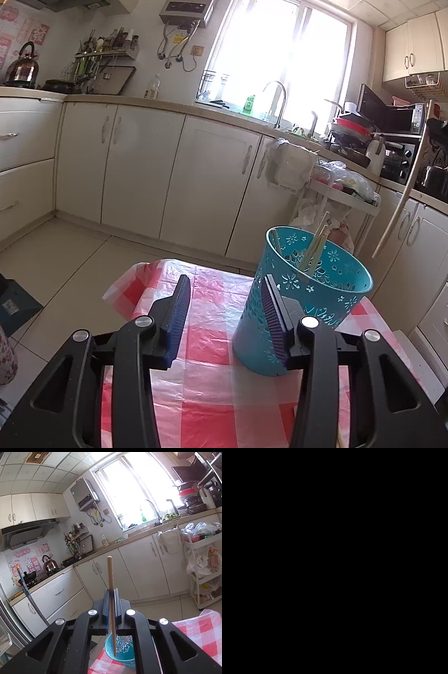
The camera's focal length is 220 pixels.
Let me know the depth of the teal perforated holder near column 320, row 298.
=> 159 millimetres
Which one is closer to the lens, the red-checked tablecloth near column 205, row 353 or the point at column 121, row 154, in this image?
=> The red-checked tablecloth near column 205, row 353
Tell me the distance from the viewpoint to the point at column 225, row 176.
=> 1029 millimetres
